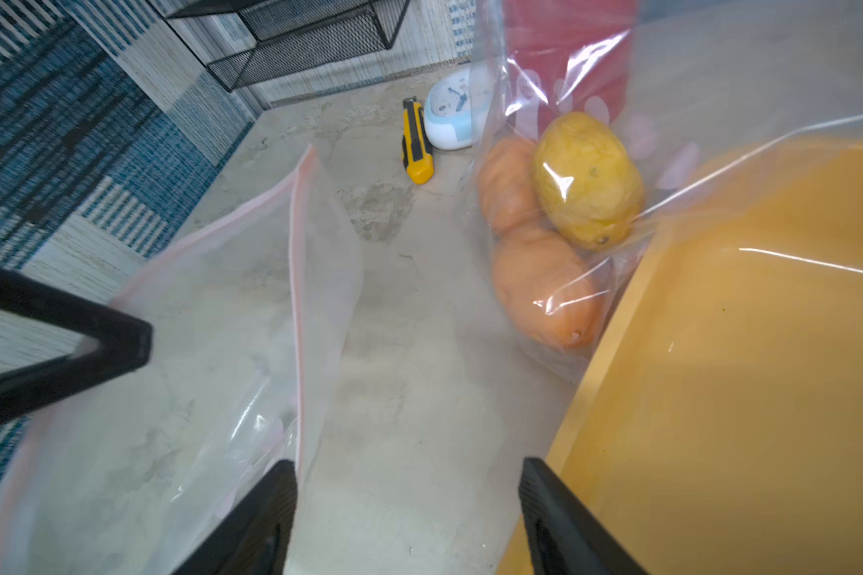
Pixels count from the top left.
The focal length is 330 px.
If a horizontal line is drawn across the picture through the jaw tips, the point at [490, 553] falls below it.
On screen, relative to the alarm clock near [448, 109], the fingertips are lower.
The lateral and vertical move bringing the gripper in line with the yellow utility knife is 0.009 metres to the right and 0.055 metres up.
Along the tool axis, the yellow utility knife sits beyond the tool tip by 0.361 metres.
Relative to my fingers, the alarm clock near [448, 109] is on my right.
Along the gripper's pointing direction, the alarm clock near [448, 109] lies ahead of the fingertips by 0.384 metres.
